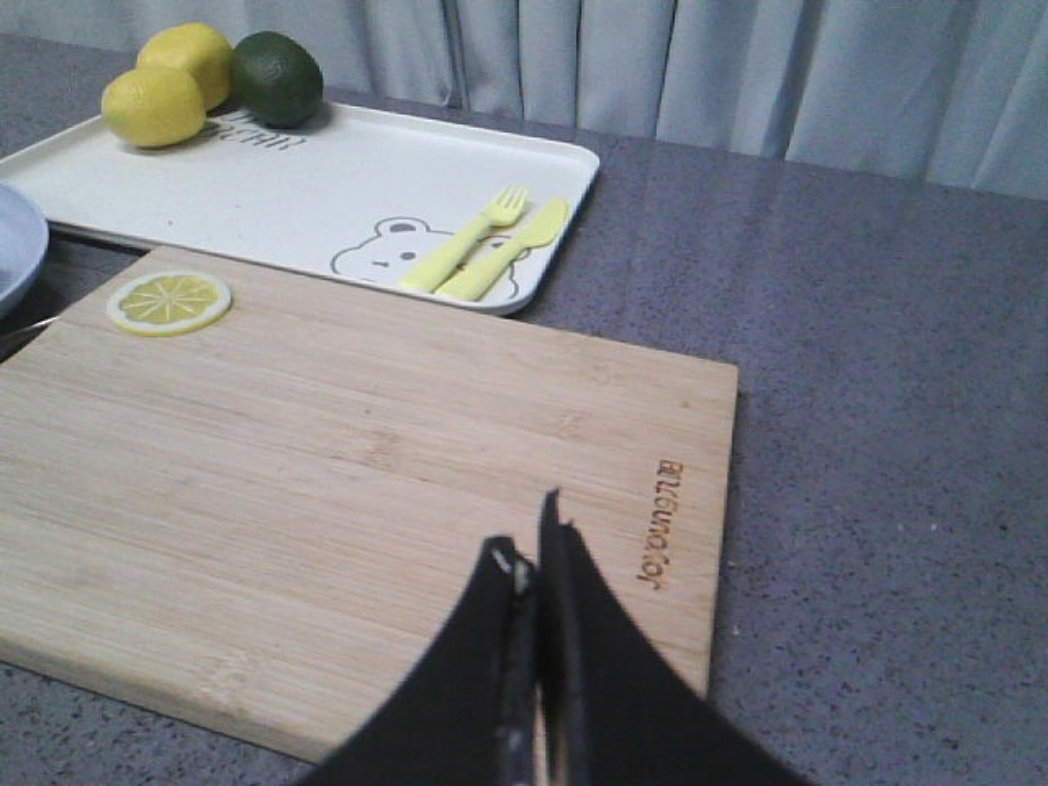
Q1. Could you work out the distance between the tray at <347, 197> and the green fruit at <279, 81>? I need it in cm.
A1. 12.9 centimetres

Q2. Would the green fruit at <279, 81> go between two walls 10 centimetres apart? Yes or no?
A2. yes

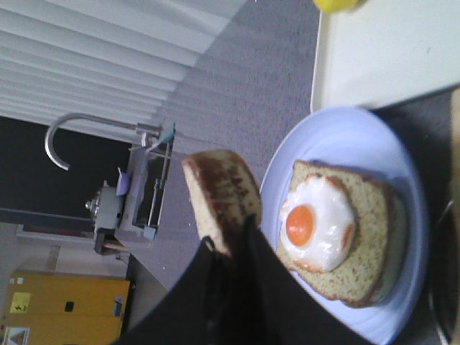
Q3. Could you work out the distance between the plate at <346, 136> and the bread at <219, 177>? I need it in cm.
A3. 23.8 centimetres

